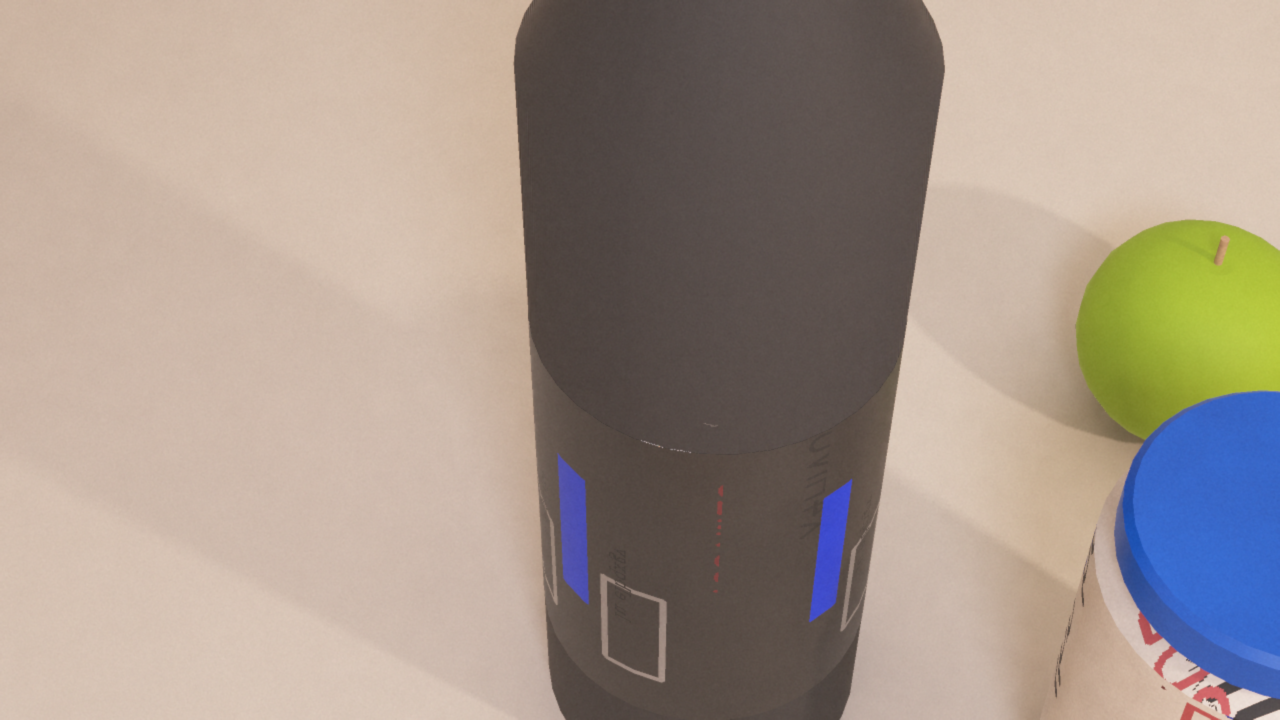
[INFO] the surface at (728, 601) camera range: 50.9 cm
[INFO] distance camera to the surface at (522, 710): 60.0 cm
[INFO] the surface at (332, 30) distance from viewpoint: 78.3 cm
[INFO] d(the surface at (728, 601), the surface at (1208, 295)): 19.5 cm
